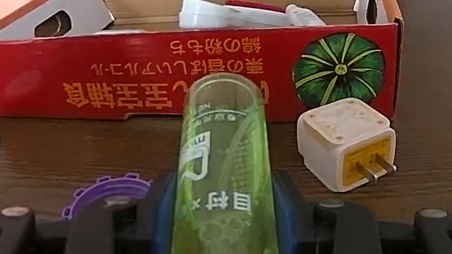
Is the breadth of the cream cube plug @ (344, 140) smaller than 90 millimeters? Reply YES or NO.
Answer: YES.
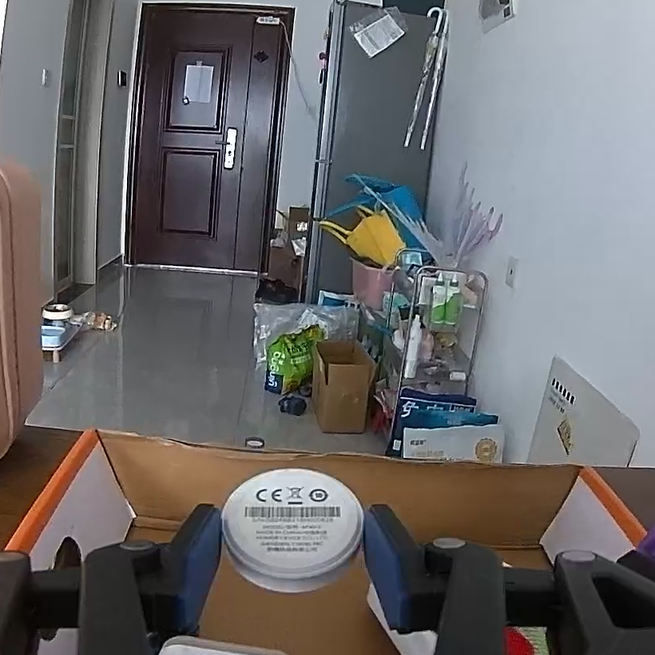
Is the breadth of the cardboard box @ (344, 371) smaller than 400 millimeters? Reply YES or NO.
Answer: YES.
